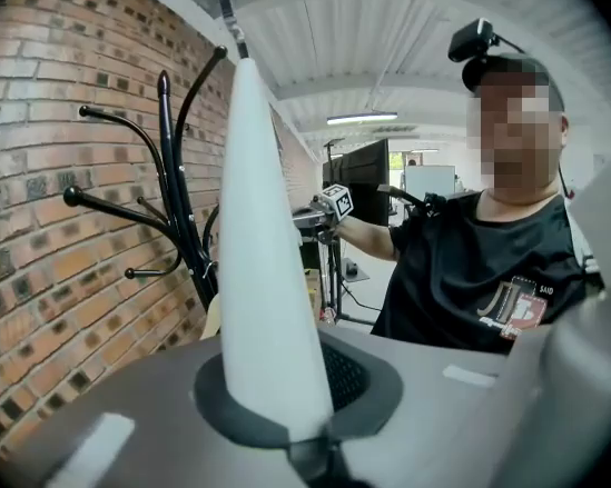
point [220, 126] depth estimate (cm) = 73.3
distance point [414, 117] to point [204, 302] (cm) = 481.2
point [217, 141] camera range (cm) = 71.8
lens-to-point [414, 117] distance (cm) = 292.9
3D dist point [220, 126] to point [149, 338] (cm) = 102.2
foreground pick, point [434, 177] vs point [169, 159] = point [169, 159]
